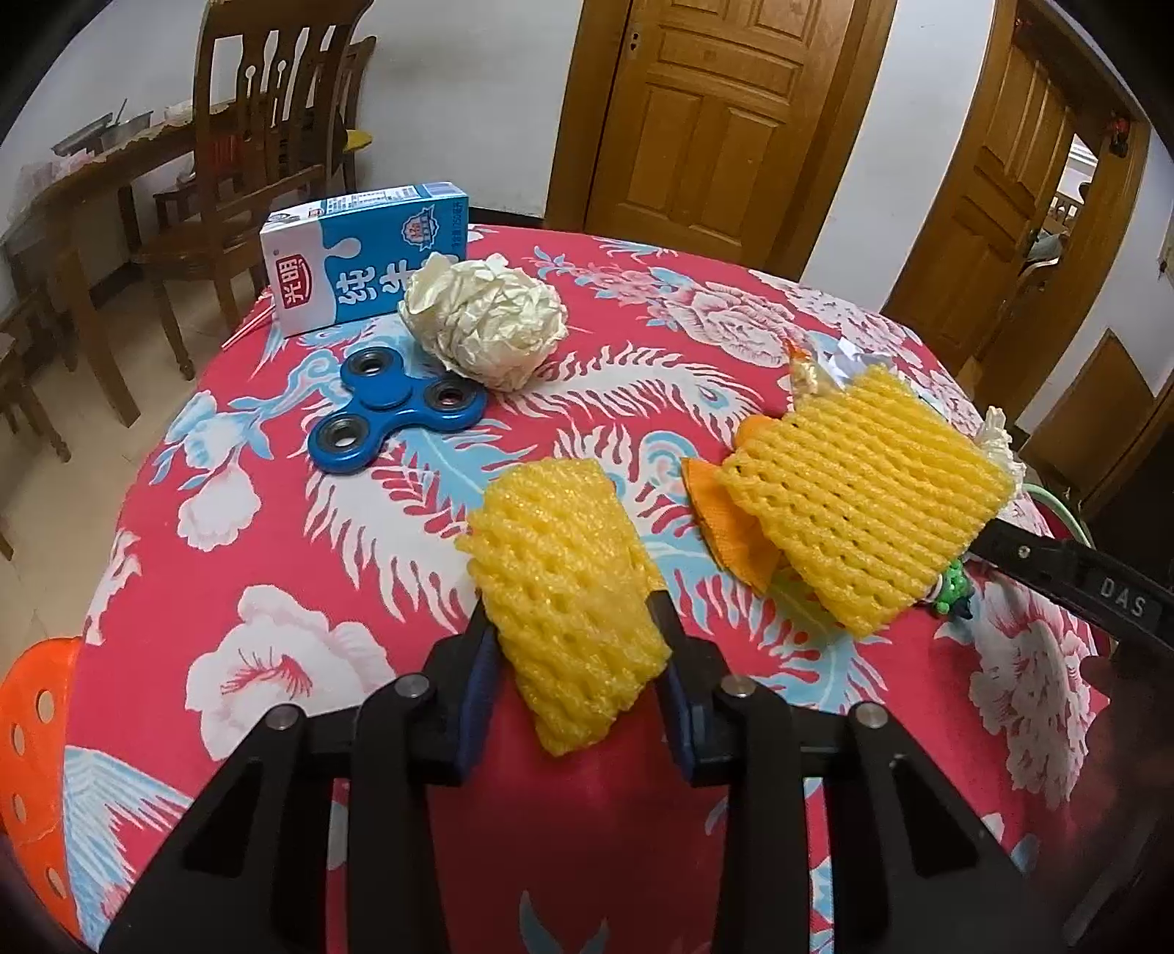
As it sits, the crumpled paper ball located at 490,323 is 5.5 cm tall.
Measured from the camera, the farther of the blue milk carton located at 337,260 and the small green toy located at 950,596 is the blue milk carton.
